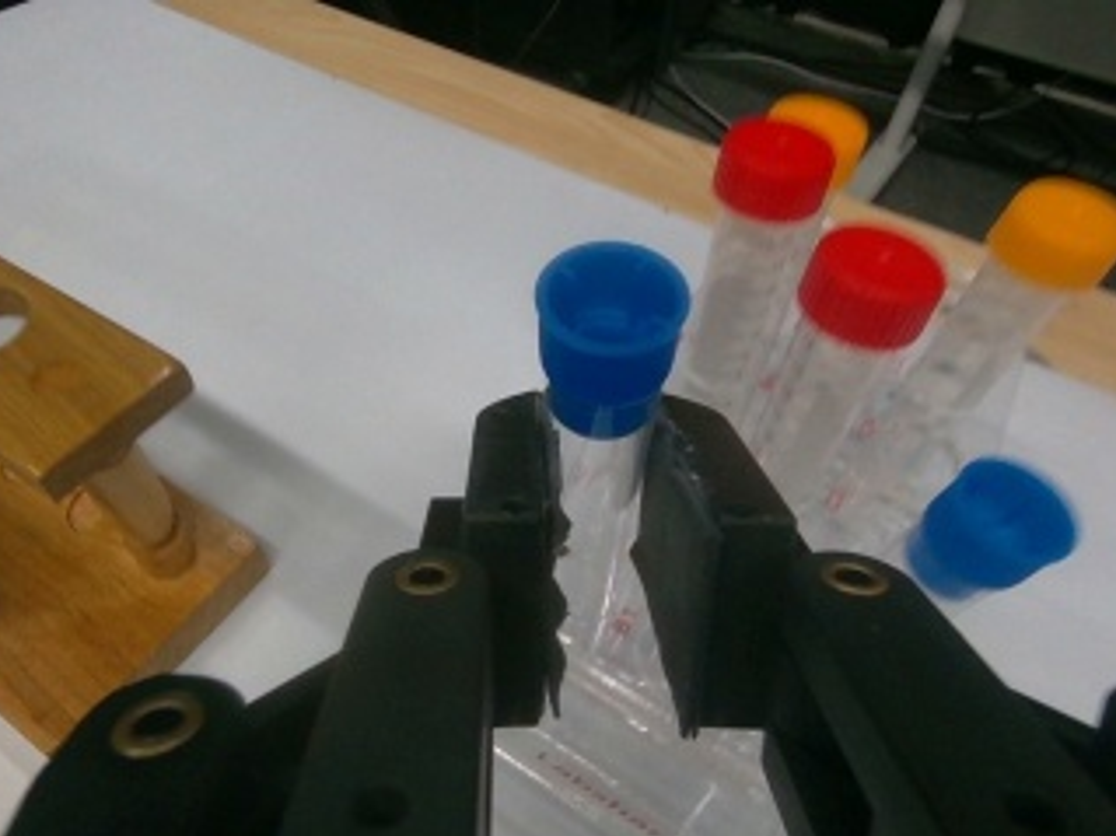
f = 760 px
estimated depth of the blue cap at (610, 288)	7.1 cm
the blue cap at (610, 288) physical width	1.2 cm
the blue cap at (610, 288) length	2.0 cm
